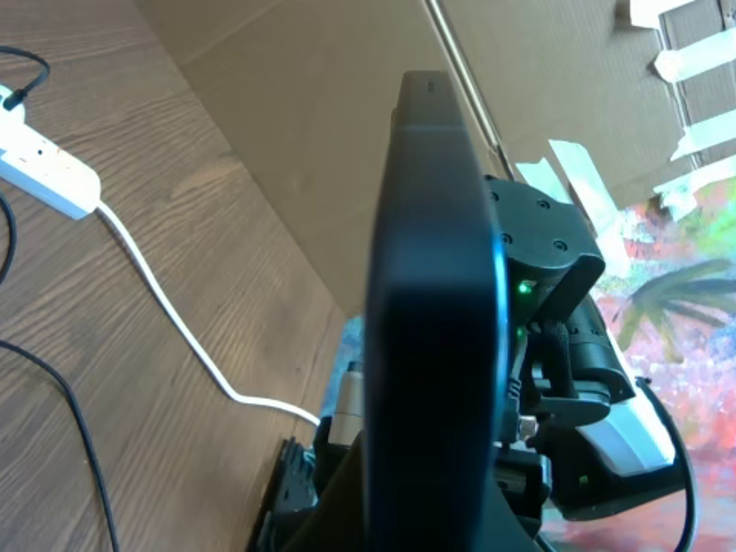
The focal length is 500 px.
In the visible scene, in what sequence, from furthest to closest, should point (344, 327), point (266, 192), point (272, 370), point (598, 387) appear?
point (344, 327)
point (266, 192)
point (272, 370)
point (598, 387)

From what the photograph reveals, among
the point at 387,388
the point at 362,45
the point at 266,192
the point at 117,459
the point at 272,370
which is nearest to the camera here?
the point at 387,388

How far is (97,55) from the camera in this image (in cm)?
71.1

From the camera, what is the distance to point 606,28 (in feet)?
2.581

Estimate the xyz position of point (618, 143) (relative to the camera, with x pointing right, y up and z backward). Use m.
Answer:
(0.451, 0.239, -0.871)

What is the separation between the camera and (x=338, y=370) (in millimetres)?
971

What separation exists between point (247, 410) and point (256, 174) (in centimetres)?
47.0

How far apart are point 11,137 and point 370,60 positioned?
0.553 metres

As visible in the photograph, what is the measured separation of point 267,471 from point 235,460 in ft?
0.205

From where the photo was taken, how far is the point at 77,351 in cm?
51.0

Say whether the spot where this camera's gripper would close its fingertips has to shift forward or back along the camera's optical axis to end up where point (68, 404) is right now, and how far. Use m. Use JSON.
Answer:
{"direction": "forward", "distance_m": 0.386}

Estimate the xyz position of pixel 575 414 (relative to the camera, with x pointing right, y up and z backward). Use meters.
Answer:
(0.120, -0.080, -0.282)

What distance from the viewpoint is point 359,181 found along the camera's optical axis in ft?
3.131

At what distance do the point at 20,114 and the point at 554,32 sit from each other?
29.45 inches

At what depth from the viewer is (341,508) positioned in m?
0.063

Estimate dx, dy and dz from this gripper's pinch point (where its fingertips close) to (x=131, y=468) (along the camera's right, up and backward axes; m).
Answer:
(-0.241, -0.160, -0.414)

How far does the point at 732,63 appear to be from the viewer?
0.790 metres

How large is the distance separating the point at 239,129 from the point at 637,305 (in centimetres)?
88.3

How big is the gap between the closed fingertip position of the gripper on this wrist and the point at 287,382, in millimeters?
739

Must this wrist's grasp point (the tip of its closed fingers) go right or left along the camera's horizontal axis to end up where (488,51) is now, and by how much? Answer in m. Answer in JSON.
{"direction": "right", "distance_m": 0.198}

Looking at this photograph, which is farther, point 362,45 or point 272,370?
point 362,45

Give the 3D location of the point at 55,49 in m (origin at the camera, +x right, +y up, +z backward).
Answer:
(-0.394, 0.286, -0.646)

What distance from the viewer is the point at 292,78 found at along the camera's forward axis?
2.877 ft

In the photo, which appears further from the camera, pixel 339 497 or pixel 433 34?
pixel 433 34

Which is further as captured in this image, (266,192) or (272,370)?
(266,192)

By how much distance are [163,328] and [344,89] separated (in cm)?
51.1

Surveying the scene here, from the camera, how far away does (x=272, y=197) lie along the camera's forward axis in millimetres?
987
